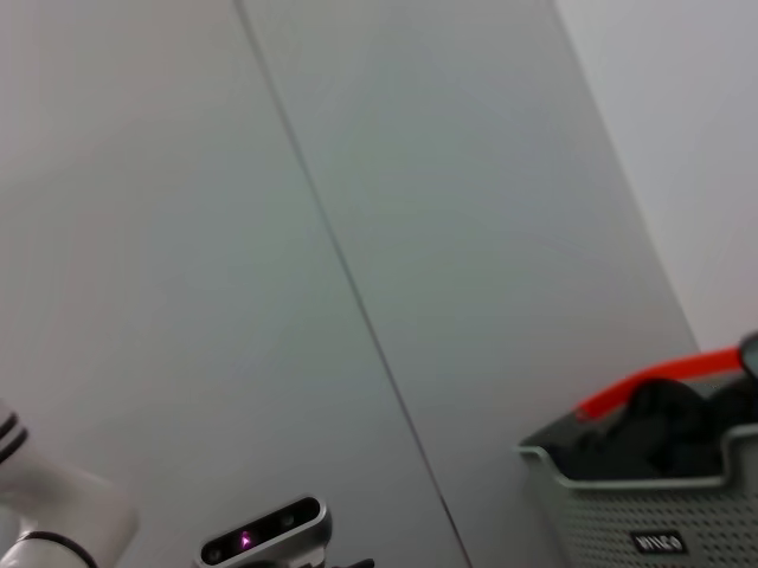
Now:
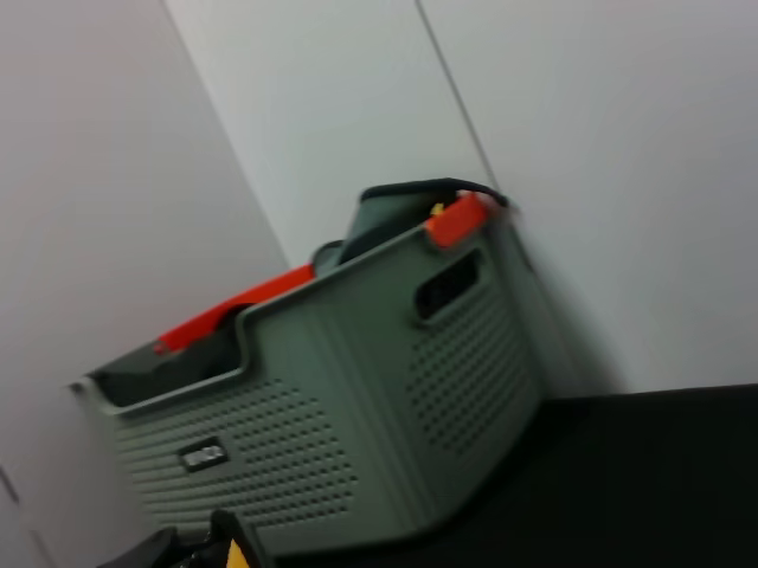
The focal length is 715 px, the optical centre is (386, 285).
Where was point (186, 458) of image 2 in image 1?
[639, 540]
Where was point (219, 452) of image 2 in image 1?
[678, 544]
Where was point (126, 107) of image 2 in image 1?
[551, 191]
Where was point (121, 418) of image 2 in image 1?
[575, 490]
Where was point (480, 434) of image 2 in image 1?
out of view
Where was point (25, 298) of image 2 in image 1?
[472, 363]
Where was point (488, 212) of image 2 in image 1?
out of view
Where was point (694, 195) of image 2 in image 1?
out of view
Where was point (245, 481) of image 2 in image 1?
out of view
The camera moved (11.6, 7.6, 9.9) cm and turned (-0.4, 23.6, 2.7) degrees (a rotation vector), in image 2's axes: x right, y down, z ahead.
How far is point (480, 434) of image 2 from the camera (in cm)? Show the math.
Same point in image 1: out of view, so can't triangulate
Estimated depth: about 54.6 cm
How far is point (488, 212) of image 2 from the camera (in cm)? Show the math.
Same point in image 1: out of view, so can't triangulate
Estimated depth: about 61.1 cm
